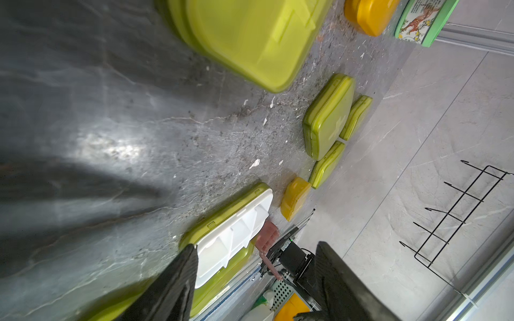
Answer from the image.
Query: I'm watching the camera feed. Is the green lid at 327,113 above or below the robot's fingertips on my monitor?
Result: Above.
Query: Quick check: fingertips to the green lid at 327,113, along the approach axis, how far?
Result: 10.8 cm.
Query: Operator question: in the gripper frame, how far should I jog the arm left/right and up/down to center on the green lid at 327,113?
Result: Right: 6.8 cm, then up: 4.3 cm.
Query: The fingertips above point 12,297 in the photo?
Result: Yes.
